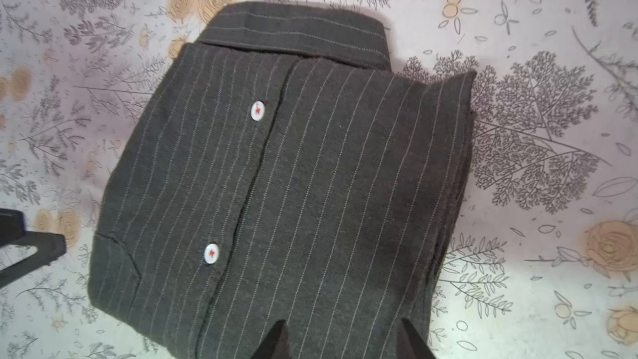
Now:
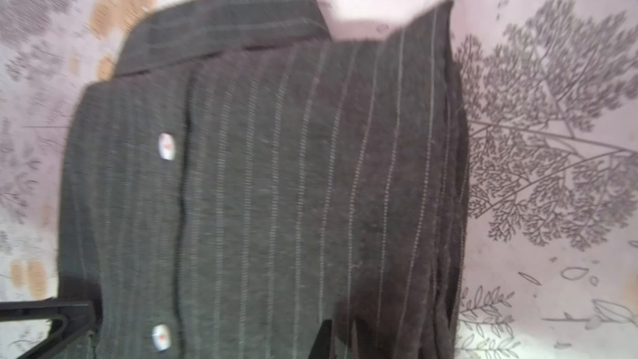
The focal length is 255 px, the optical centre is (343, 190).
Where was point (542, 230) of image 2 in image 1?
[527, 199]
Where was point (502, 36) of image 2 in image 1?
[510, 69]
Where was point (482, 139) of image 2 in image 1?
[492, 135]
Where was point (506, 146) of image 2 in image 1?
[508, 142]
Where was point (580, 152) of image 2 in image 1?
[554, 149]
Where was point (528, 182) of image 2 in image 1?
[521, 166]
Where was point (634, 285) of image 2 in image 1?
[582, 237]
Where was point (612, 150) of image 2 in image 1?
[573, 150]
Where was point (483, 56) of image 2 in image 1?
[496, 80]
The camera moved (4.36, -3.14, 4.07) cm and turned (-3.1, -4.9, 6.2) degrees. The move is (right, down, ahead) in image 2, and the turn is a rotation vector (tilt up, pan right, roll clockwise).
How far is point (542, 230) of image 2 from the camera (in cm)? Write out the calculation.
Same point in image 1: (527, 199)
Lens distortion: small
With the camera's turn undone = (527, 199) rotated by (3.1, 4.9, -6.2) degrees = (562, 163)
Shift in y = 163 - 230 = -67 px
Pixels from centre = 163 - 190 = -27 px
Depth = (focal length * move down - pixels from centre * move ahead) / shift = (255 * (-3.14) - (-27) * 4.07) / (-67) = (-800.7 - (-109.89)) / (-67) = -690.81 / (-67) = 10.3 cm
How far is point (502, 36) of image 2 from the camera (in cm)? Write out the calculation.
Same point in image 1: (510, 69)
Lens distortion: small, but non-square pixels can throw off triangulation
Estimated depth: about 11.0 cm
